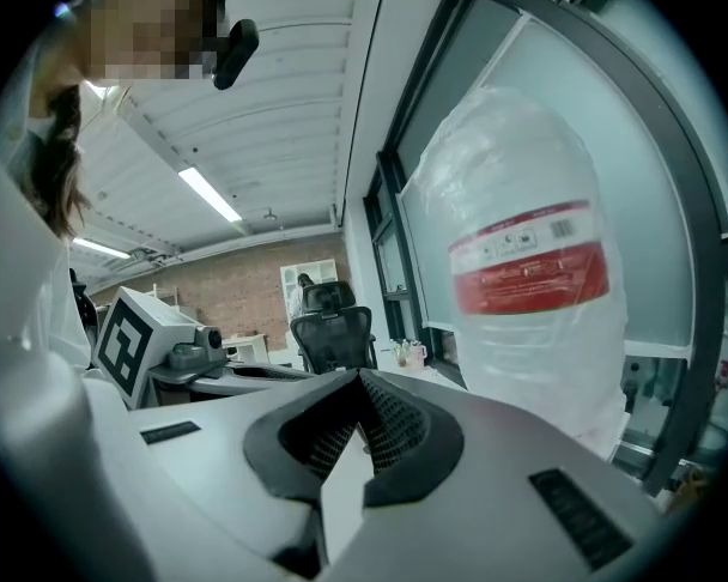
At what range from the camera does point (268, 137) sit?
54.54 inches

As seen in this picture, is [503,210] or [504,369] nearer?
[503,210]

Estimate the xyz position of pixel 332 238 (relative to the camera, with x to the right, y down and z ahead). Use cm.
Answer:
(-67.8, -111.3, 370.4)

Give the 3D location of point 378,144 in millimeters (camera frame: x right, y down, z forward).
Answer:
(162, -1513, 1531)

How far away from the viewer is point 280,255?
3487mm

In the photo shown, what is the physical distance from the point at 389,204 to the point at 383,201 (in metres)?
0.76

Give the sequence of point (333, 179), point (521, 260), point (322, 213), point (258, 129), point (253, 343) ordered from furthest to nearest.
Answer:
point (322, 213) > point (253, 343) > point (333, 179) > point (258, 129) > point (521, 260)

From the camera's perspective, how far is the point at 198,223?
2.35m

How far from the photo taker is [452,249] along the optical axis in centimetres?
24.9

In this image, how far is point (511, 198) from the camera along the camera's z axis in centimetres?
14.6

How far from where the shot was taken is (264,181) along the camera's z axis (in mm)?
2055

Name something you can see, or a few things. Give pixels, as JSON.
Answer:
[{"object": "bottle", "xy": [531, 279]}]

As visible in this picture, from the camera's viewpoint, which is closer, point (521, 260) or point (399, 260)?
point (521, 260)

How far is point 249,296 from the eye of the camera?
3.31 m

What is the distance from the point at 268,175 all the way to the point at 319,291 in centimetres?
206.1

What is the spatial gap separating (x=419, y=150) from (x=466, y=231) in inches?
60.02

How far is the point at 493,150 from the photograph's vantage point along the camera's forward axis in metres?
0.14

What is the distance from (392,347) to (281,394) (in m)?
2.04
